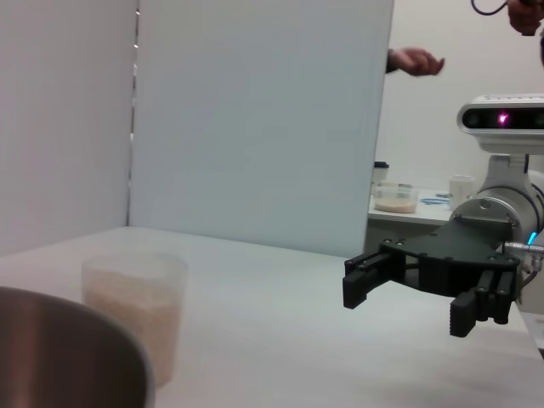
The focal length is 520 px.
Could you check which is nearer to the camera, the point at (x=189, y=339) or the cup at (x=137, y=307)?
The cup at (x=137, y=307)
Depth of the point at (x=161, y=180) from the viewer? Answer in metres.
0.844 m
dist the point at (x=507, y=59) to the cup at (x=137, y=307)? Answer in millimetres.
2307 mm
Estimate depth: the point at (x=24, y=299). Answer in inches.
11.6 in
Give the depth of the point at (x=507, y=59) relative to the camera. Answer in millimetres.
2220 mm
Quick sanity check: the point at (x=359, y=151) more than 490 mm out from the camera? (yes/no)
Yes
